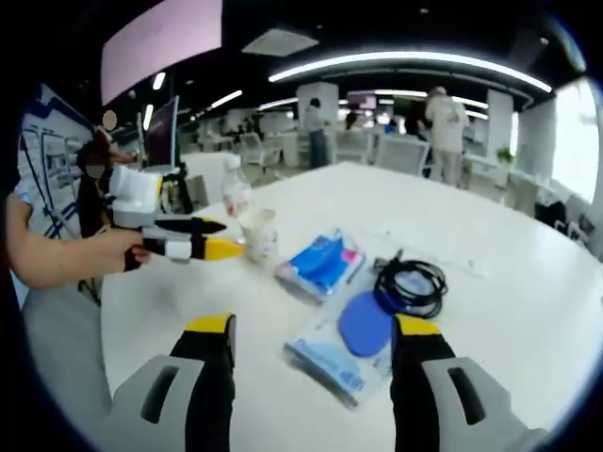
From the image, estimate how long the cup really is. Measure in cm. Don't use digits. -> ten centimetres
